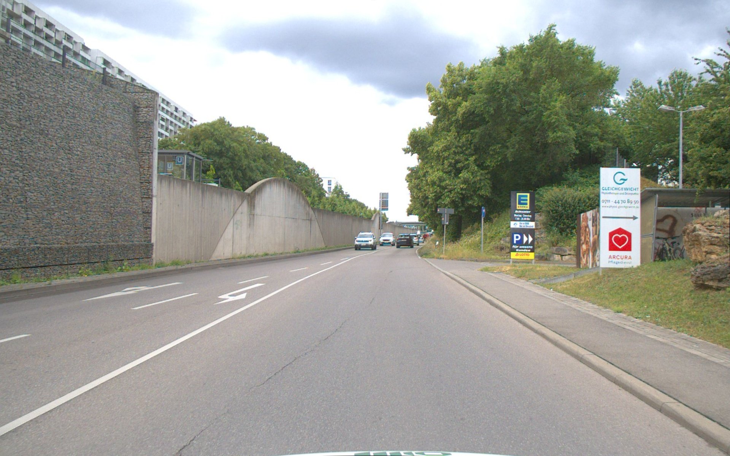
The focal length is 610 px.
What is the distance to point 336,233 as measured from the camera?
198 feet

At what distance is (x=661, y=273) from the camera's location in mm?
13626

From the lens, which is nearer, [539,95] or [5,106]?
[5,106]

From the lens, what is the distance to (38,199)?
1615cm

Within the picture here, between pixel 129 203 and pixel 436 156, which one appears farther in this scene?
pixel 436 156

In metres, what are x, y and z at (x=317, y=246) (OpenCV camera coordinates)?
(-4.44, 1.75, 50.96)

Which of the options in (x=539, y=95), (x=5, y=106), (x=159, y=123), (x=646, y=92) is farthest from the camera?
(x=646, y=92)

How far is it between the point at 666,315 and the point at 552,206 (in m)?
24.9

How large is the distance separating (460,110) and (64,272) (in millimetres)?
31510

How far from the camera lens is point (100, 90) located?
19.6m

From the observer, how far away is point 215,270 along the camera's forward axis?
937 inches

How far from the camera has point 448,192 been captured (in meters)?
41.4

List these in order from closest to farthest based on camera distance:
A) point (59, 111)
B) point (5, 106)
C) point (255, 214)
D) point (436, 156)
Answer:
1. point (5, 106)
2. point (59, 111)
3. point (255, 214)
4. point (436, 156)

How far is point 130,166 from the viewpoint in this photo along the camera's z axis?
2109cm

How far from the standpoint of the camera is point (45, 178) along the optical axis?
1658 cm

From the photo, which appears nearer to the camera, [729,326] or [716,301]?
[729,326]

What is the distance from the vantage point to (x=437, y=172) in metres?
41.9

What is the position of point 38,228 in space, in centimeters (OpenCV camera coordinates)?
(-871, 11, 1608)

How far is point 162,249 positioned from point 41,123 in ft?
23.3

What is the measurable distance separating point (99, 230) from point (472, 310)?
41.1 ft

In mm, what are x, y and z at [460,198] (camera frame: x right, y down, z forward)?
(6031, -1626, 41384)

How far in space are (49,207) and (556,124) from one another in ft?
96.9

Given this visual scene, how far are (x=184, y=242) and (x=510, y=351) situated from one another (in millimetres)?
19026
